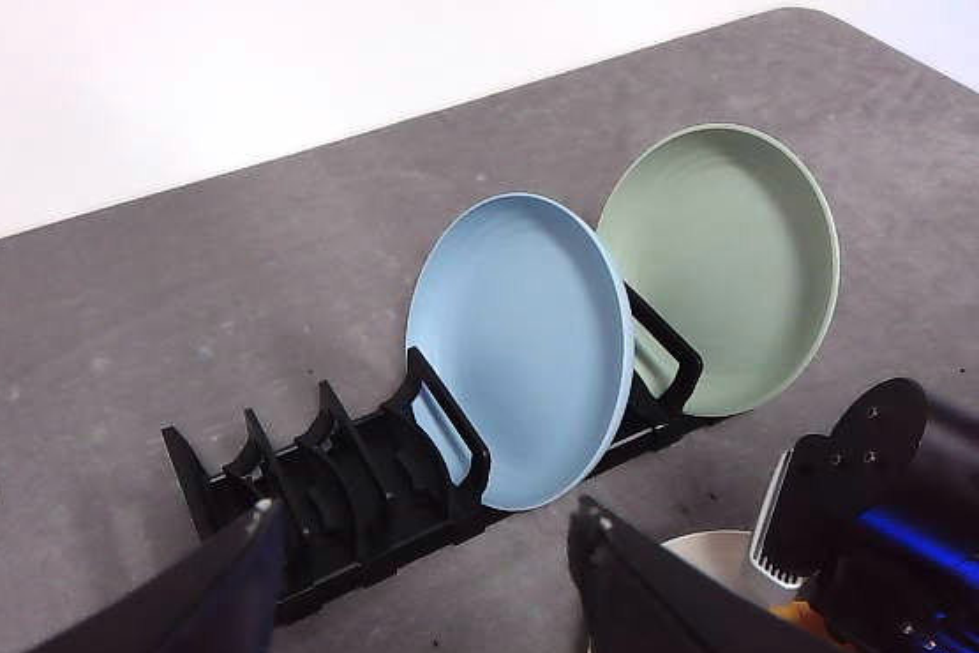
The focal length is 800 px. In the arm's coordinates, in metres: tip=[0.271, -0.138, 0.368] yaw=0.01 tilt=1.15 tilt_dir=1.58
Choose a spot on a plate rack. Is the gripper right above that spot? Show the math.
Plate rack: pixel (328, 505)
Where the gripper would land: below the image
Gap right in the image ≈ -0.071 m
Gap up in the image ≈ 0.240 m
Image right, in the arm's axes = (cos(yaw), sin(yaw)) = (cos(0.01), sin(0.01)) = (1.000, 0.010)
Image up, in the arm's axes = (-sin(yaw), cos(yaw)) = (-0.010, 1.000)
Move = gap right × image right + gap up × image up = -0.071 × (1.000, 0.010) + 0.240 × (-0.010, 1.000) = (-0.073, 0.239) m
Goal = tip + move = (0.271, -0.138) + (-0.073, 0.239) = (0.198, 0.101) m
Length of the move = √((-0.073)² + 0.239²) = 0.250 m
Lined up (within 0.02 m)? 0.250 ≥ 0.02, so no
